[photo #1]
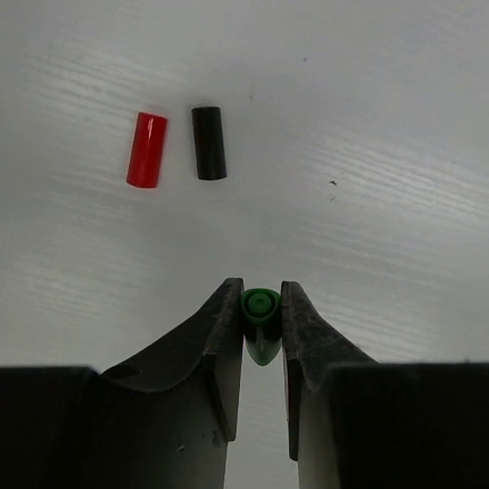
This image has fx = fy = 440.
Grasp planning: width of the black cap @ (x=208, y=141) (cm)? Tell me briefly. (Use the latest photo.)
My estimate is 1.2 cm.
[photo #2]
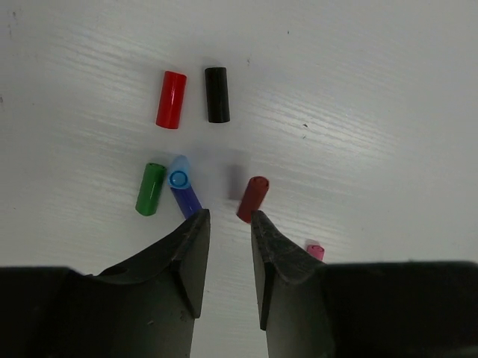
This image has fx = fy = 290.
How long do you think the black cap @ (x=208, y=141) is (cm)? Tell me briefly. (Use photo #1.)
It measures roughly 3.0 cm.
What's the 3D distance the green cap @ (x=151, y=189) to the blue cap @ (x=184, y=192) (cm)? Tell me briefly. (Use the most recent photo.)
Close to 1.9 cm.
